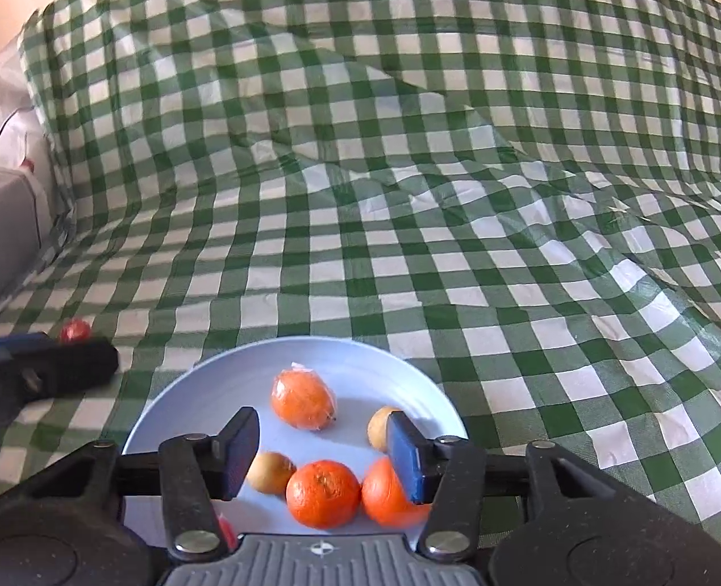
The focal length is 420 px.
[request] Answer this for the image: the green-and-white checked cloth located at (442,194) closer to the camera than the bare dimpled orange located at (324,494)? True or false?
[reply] false
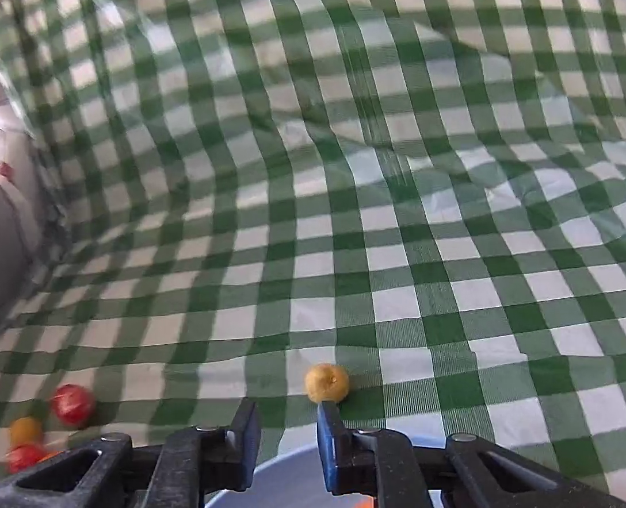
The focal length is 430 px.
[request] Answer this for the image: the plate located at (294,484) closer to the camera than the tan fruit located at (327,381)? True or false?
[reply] true
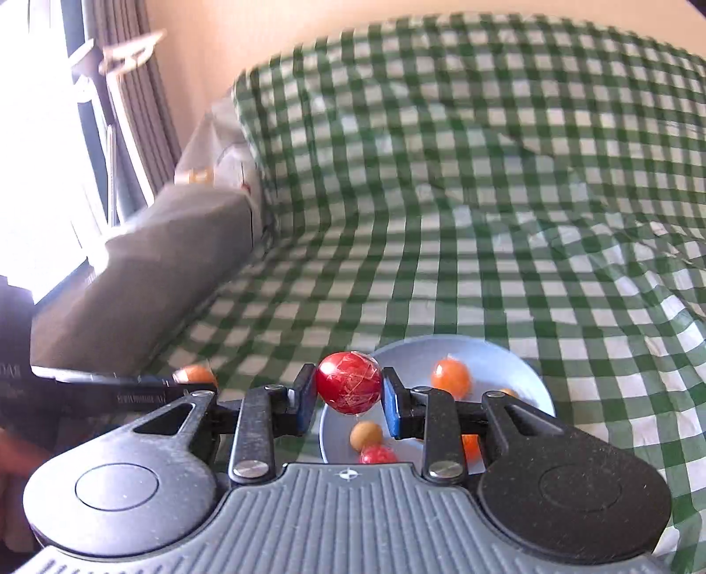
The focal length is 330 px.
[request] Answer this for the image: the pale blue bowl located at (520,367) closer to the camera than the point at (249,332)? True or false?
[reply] true
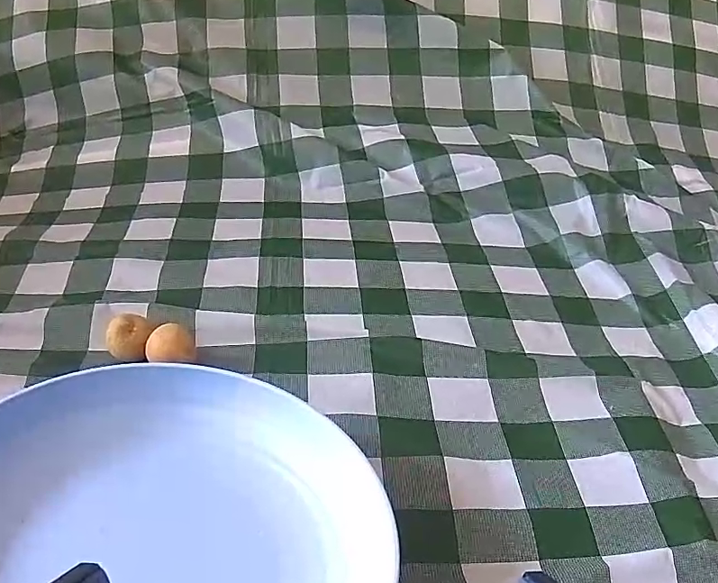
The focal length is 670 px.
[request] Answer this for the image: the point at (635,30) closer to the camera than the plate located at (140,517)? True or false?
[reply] false
